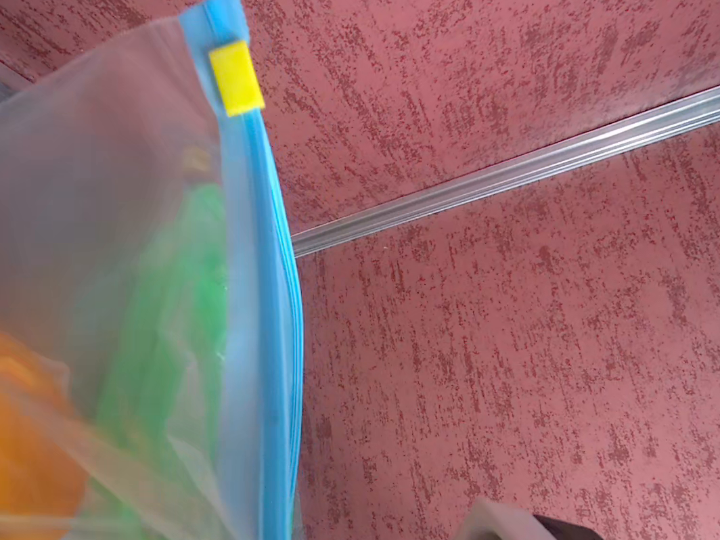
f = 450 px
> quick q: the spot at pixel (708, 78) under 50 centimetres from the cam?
Nope.
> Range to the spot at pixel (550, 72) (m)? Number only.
0.610
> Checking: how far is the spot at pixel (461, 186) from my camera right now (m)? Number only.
0.824
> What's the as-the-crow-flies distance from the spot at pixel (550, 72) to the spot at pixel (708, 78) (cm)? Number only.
24.7
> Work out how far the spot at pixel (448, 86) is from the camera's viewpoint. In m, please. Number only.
0.586
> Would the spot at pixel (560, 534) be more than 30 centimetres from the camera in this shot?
Nope.
